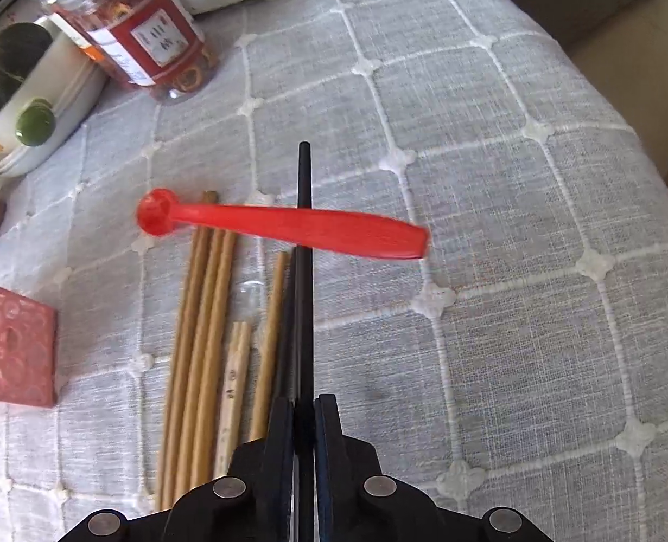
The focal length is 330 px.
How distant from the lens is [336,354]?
15.9cm

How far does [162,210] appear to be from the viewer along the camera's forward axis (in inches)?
8.13

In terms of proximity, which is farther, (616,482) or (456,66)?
(456,66)

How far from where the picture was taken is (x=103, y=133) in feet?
0.861

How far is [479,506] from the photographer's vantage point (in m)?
0.121

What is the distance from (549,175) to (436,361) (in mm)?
100

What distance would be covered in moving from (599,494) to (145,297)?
233 mm

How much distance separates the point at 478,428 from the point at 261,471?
0.088 metres

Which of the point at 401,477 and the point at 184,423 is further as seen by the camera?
the point at 184,423

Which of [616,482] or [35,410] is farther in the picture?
[35,410]

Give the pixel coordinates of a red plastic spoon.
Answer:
[280, 225]

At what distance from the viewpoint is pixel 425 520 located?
0.065m

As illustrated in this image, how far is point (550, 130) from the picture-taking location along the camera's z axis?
16.6 centimetres

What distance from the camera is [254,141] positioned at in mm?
213

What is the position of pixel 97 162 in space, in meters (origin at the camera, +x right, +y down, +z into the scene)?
(-0.175, -0.085, 0.252)

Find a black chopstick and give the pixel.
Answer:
(303, 260)

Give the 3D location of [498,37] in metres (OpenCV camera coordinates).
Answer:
(0.101, -0.140, 0.194)

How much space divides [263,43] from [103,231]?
0.554 ft

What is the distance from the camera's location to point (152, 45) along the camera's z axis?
0.200m
